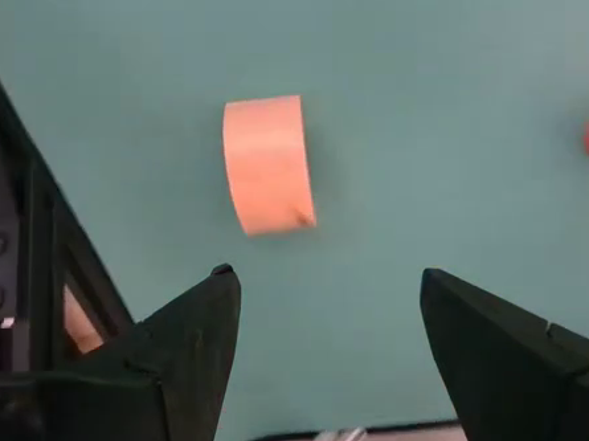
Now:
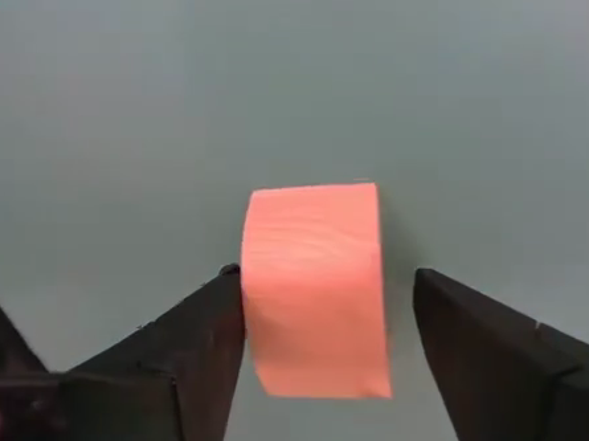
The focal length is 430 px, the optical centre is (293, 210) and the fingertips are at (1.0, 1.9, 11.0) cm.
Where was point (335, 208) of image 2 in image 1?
[278, 110]
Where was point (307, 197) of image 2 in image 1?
[261, 105]
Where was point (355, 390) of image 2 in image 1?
[293, 218]
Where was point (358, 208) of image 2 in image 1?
[289, 115]
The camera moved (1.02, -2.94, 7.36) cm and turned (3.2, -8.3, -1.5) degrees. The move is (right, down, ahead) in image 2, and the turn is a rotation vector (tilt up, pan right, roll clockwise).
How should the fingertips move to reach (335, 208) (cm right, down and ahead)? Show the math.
Same point in image 1: (278, 110)
Lens distortion: small
Without the rotation = (278, 110) rotated by (-3.2, 8.3, 1.5) degrees = (343, 135)
Parallax in y = 135 - 208 = -73 px
Pixels from centre = 135 - 210 = -75 px
Depth = (focal length * move down - pixels from centre * move ahead) / parallax = (430 * (-2.94) - (-75) * 7.36) / (-73) = (-1264.2 - (-552)) / (-73) = -712.2 / (-73) = 9.8 cm
Right of the camera = (x - centre x) * depth / focal length = (335 - 293) * 9.8 / 430 = 1.0 cm
Down from the camera = (y - centre y) * depth / focal length = (208 - 210) * 9.8 / 430 = 0.0 cm
Offset = (right, down, depth) - fingertips = (1.0, 0.0, 9.8) - (1.0, 1.9, 11.0) = (0.0, -1.9, -1.2) cm
Between the fingers? no
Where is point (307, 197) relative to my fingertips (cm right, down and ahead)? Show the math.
Same point in image 1: (261, 105)
Lens distortion: small
Without the rotation = (261, 105) rotated by (-3.2, 8.3, 1.5) degrees = (326, 130)
Parallax in y = 130 - 197 = -67 px
Pixels from centre = 130 - 210 = -80 px
Depth = (focal length * move down - pixels from centre * move ahead) / parallax = (430 * (-2.94) - (-80) * 7.36) / (-67) = (-1264.2 - (-588.8)) / (-67) = -675.4 / (-67) = 10.1 cm
Right of the camera = (x - centre x) * depth / focal length = (307 - 293) * 10.1 / 430 = 0.3 cm
Down from the camera = (y - centre y) * depth / focal length = (197 - 210) * 10.1 / 430 = -0.3 cm
Offset = (right, down, depth) - fingertips = (0.3, -0.3, 10.1) - (1.0, 1.9, 11.0) = (-0.7, -2.2, -0.9) cm
Between the fingers? no
